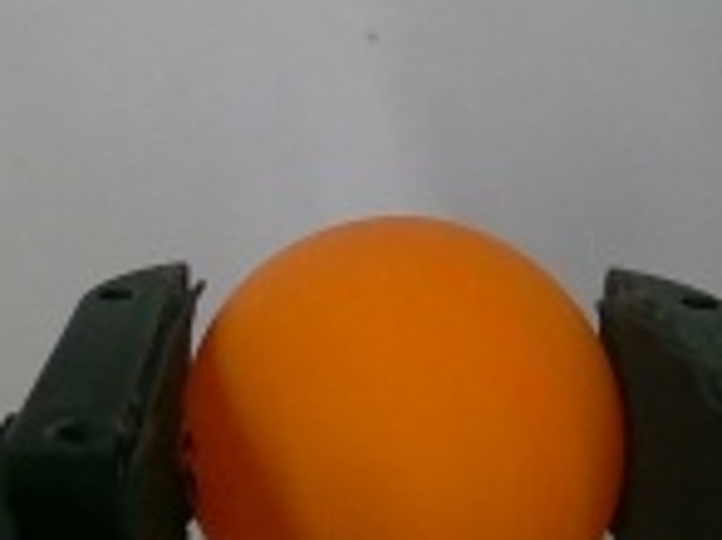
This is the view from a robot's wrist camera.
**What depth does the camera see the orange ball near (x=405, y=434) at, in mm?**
76 mm

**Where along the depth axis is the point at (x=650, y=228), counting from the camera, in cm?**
19.3 cm

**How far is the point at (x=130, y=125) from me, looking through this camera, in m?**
0.196 m

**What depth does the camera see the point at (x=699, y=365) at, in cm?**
8.2 cm

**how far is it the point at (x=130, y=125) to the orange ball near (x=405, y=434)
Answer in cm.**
13.3 cm

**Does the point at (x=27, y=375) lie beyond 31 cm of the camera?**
No

